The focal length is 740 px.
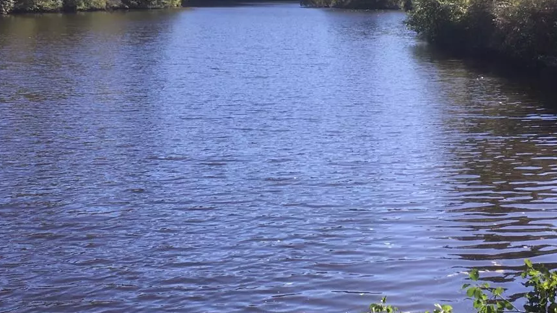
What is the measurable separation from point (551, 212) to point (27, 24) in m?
48.1

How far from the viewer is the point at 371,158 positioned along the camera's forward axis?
14.7 meters

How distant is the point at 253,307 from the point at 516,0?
80.1 ft

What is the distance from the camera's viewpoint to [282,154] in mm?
14889

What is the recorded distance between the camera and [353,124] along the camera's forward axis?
18.3 metres

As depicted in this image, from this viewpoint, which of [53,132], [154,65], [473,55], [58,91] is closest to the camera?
[53,132]

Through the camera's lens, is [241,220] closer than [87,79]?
Yes

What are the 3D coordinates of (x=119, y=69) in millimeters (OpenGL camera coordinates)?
(-6202, 3390, -28525)

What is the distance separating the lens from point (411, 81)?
26.0 metres

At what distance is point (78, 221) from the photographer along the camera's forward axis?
34.7 feet

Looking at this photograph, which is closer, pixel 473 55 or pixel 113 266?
pixel 113 266

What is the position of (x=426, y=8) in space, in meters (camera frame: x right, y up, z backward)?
(7.87, 7.86, -38.78)

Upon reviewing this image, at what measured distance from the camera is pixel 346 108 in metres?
20.5

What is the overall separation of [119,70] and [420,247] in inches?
815

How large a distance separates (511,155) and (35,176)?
914 centimetres

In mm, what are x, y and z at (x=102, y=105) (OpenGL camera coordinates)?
(-4955, 1452, -20732)

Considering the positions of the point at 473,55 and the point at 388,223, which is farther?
the point at 473,55

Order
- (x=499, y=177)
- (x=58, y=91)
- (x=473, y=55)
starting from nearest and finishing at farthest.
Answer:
(x=499, y=177), (x=58, y=91), (x=473, y=55)

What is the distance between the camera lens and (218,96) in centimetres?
2222

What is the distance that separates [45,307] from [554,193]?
8.16 meters

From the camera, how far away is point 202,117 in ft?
62.3

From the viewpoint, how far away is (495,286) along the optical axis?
8225 millimetres

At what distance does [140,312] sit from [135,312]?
2.1 inches
